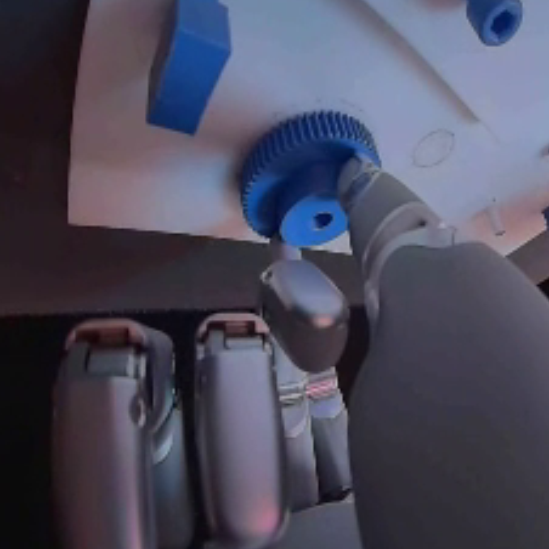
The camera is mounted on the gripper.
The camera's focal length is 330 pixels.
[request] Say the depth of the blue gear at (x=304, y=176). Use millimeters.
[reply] 124
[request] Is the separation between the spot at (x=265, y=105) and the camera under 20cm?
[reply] Yes
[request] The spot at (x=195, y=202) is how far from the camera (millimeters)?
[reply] 142
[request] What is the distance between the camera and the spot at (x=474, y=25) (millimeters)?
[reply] 62
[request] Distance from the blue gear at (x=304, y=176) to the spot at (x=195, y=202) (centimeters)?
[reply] 4.9
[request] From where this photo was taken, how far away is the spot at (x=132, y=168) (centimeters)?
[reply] 11.7
